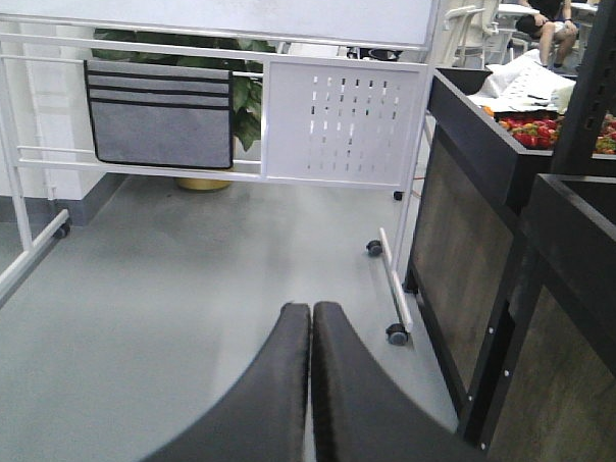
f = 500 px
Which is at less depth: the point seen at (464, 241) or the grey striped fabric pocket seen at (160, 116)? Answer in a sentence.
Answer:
Depth-wise, of the point seen at (464, 241) and the grey striped fabric pocket seen at (160, 116), the nearer is the point seen at (464, 241).
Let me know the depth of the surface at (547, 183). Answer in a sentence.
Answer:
The camera is separated from the surface at (547, 183) by 74 centimeters.
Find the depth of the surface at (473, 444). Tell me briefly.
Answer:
The depth of the surface at (473, 444) is 116 centimeters.
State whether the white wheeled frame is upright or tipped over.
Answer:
Upright
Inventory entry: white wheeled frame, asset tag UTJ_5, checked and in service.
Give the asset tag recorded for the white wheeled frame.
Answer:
The asset tag recorded for the white wheeled frame is UTJ_5.
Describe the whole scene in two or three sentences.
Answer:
A white metal frame on small dark wheels stands on a smooth grey floor, with a grey striped pocket and a white perforated panel attached to it. Green leaves show behind the frame. Along the right side are dark-edged units, one holding small red items, and part of a person is visible at the top right.
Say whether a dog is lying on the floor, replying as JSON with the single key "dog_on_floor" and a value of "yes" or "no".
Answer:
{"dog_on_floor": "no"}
